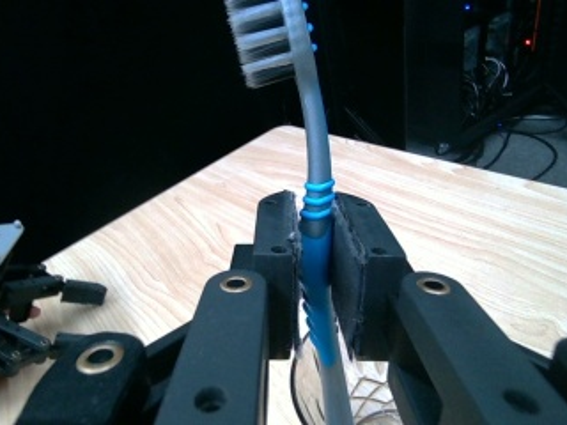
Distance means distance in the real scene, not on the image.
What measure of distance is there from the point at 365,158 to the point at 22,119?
0.658 m

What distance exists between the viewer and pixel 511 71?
5.485 ft

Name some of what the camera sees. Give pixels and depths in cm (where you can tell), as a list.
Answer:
- glass [365, 390]
- toothbrush [316, 232]: 9.7 cm

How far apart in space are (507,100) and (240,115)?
4.259 feet

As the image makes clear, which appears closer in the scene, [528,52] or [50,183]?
[50,183]

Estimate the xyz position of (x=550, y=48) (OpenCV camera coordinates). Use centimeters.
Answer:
(115.9, -71.3, 166.9)

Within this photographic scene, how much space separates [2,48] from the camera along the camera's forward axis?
686 mm

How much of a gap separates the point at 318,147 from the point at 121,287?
0.384 metres

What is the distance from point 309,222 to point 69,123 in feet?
2.734

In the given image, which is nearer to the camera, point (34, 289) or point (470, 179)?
point (34, 289)

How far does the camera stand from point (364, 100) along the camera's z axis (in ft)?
5.231

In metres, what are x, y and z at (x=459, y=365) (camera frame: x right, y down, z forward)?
(0.025, 0.022, 0.054)

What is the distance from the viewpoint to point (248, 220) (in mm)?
457

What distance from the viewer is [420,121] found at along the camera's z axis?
1514 mm

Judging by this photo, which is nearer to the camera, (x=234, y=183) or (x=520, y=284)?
(x=520, y=284)

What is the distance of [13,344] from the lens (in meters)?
0.300

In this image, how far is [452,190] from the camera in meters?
0.408

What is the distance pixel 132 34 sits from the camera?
2.657 feet
